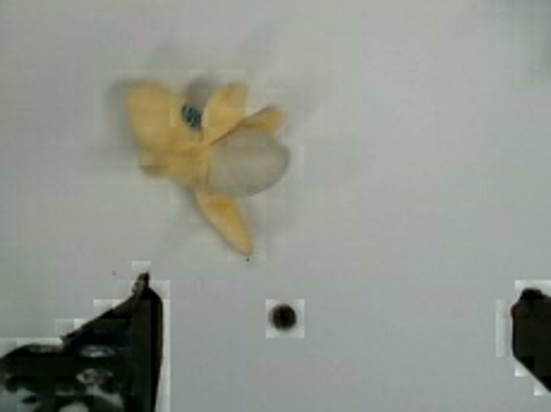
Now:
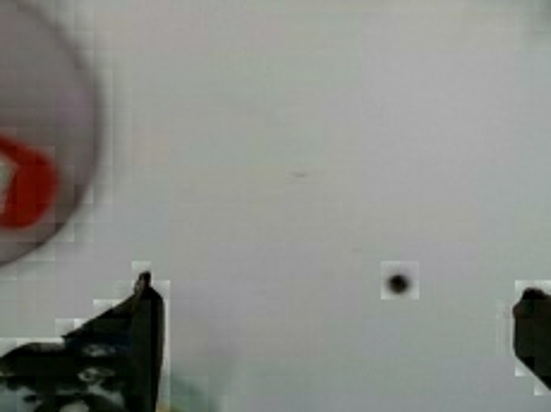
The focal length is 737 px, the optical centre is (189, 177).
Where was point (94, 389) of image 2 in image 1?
on the gripper
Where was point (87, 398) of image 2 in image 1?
on the gripper
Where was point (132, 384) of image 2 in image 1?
on the gripper
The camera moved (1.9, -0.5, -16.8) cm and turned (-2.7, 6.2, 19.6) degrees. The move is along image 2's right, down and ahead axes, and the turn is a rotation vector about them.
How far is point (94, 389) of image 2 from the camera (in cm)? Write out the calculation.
Same point in image 1: it moves with the camera, so can't triangulate
Depth by eye ≈ 10.7 cm
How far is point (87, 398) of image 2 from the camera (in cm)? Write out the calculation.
Same point in image 1: it moves with the camera, so can't triangulate
Depth by eye ≈ 10.3 cm
